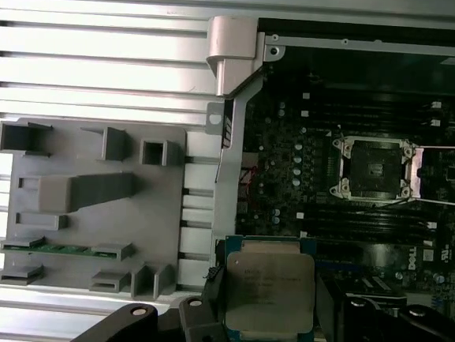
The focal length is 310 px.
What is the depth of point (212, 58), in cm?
22.7
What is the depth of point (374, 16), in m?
0.39
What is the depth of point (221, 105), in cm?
23.6
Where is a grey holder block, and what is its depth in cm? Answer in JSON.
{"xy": [104, 282], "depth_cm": 35.9}
